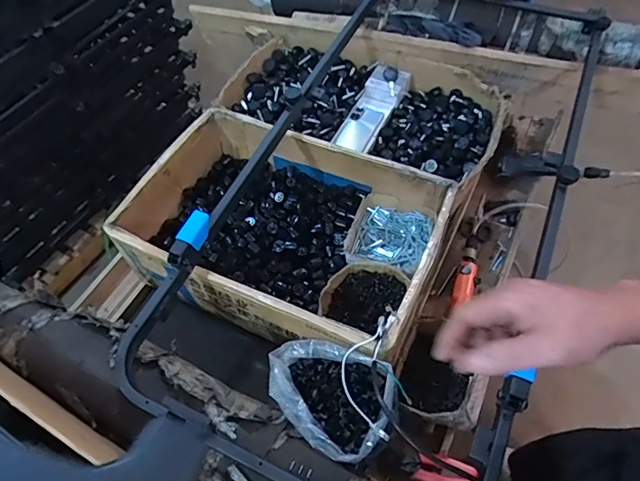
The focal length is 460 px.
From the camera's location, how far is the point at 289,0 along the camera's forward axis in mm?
1274

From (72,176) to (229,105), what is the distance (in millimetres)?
971

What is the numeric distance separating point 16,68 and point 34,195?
55.4 cm

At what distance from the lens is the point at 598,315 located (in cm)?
38.6

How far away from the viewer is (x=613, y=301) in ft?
1.294

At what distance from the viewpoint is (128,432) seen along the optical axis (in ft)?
1.985

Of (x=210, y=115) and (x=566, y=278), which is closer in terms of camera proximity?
(x=210, y=115)

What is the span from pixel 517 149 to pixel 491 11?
32.5 centimetres

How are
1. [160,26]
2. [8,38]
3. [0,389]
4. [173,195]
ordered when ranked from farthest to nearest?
1. [160,26]
2. [8,38]
3. [173,195]
4. [0,389]

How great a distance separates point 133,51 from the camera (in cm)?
197.6

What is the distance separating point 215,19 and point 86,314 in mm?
859

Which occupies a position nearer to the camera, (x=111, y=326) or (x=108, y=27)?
(x=111, y=326)

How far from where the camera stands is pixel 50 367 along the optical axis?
2.113 ft

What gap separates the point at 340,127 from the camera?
1.076m

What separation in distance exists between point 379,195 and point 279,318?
1.134 feet

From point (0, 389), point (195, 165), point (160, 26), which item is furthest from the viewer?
point (160, 26)

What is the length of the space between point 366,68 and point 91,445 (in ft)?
3.192

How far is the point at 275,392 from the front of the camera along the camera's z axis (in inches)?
24.62

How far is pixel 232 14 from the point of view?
1.174 meters

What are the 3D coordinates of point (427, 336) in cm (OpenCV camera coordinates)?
(20.2, 18.0, 87.7)

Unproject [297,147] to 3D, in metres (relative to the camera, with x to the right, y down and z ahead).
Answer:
(-0.044, -0.184, 0.917)

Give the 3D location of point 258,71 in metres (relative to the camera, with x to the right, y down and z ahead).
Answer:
(-0.152, -0.416, 1.144)

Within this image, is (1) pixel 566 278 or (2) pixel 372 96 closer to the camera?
(2) pixel 372 96
